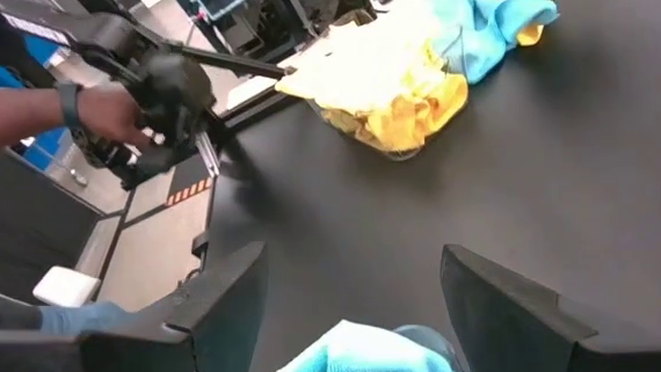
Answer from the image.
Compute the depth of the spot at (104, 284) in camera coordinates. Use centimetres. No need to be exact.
213cm
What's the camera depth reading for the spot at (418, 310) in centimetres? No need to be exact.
38cm
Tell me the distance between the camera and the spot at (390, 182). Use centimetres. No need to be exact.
51cm
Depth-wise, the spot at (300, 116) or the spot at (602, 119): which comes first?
the spot at (602, 119)
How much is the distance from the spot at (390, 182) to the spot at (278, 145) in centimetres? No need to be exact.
26cm
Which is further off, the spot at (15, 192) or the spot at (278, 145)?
the spot at (15, 192)
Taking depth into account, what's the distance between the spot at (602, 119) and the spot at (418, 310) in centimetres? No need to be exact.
29cm
